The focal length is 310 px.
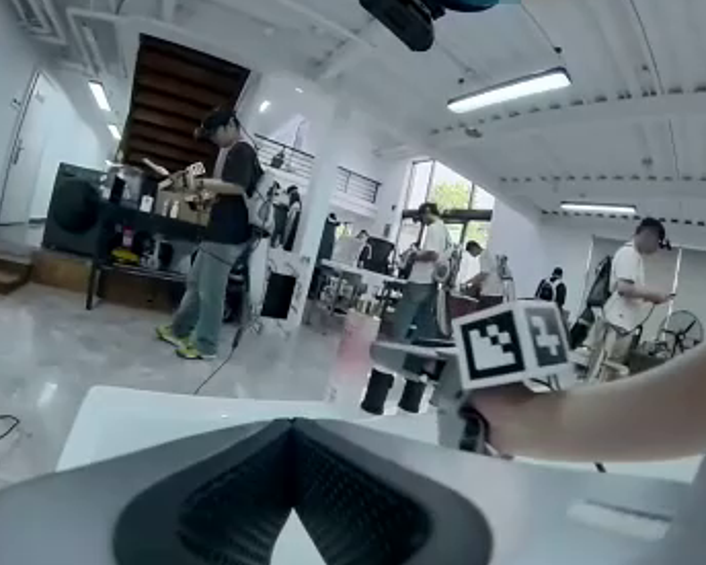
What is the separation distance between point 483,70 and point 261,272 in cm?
288.5

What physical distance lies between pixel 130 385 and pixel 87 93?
5.20 metres

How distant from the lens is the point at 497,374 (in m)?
0.26

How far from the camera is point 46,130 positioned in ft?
9.22

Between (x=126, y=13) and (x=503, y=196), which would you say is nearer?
(x=126, y=13)

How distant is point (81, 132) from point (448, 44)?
551.2cm

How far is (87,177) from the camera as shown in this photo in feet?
7.22

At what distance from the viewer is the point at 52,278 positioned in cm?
202.9

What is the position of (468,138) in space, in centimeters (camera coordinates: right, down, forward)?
(146.9, -174.1, 358.1)

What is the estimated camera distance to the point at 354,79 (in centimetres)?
321.5

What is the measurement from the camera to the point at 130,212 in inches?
77.94

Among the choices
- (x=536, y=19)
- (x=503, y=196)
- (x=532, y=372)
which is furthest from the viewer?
(x=503, y=196)

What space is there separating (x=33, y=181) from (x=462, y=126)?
6149 millimetres

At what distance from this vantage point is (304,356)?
2588 mm

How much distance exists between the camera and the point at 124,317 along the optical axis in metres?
2.05

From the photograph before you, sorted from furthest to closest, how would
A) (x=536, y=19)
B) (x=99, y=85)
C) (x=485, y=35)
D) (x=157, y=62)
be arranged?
(x=99, y=85)
(x=157, y=62)
(x=485, y=35)
(x=536, y=19)

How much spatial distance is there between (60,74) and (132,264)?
11.256 feet

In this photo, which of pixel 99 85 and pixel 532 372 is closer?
pixel 532 372

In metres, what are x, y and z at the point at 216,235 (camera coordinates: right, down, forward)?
(-0.854, -0.299, 1.810)

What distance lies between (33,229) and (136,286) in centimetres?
307.1

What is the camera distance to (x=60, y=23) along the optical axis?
1.67m

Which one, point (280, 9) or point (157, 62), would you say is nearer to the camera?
point (280, 9)

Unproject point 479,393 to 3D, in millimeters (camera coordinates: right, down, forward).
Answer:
(120, 104, 282)
